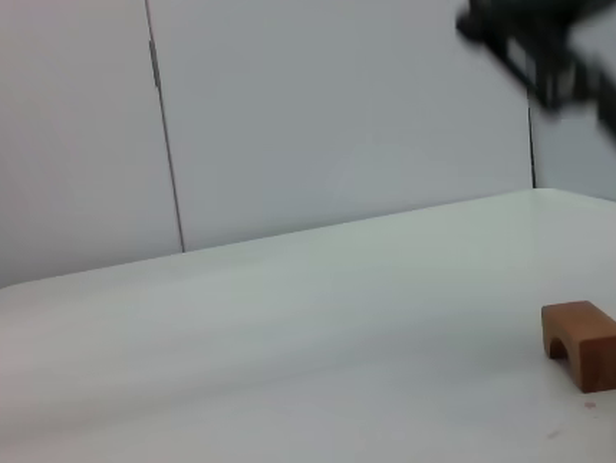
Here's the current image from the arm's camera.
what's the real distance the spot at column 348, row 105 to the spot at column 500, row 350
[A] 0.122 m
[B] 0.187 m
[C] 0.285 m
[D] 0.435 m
[D] 0.435 m
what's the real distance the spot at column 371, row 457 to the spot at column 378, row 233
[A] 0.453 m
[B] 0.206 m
[A] 0.453 m
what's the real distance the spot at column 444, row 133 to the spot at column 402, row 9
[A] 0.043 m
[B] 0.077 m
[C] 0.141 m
[C] 0.141 m
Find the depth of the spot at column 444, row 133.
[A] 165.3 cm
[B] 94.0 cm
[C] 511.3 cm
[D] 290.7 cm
[B] 94.0 cm
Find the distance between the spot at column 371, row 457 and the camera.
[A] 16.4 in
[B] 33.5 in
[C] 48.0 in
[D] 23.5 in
[A] 16.4 in
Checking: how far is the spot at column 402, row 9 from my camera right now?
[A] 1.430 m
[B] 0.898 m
[B] 0.898 m
